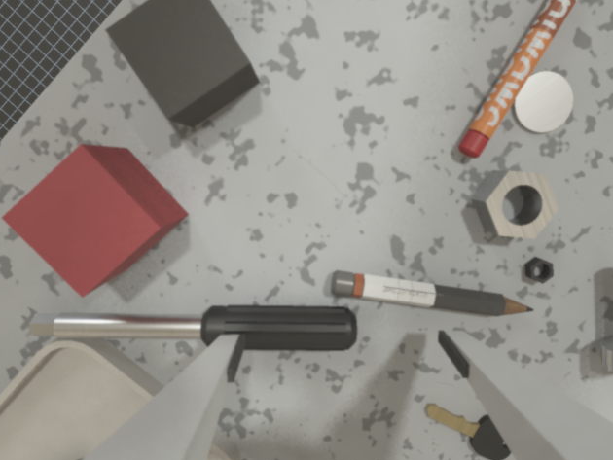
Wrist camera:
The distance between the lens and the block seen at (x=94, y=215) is 134mm.
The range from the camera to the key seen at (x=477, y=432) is 187mm.
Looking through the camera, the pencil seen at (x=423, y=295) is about 168mm away.
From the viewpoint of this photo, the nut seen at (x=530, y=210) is 167mm away.
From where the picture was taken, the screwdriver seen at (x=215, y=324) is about 161mm away.
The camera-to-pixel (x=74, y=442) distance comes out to 183mm.
